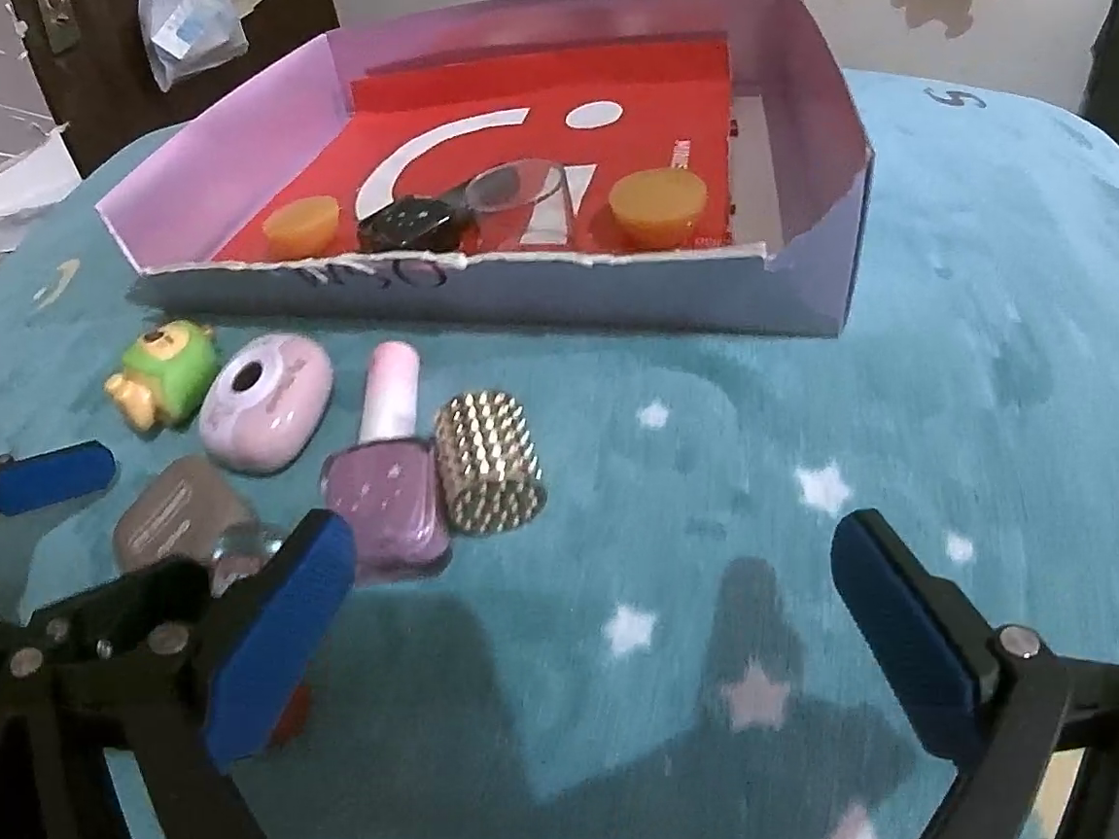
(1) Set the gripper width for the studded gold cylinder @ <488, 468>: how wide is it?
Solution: 2.5 centimeters.
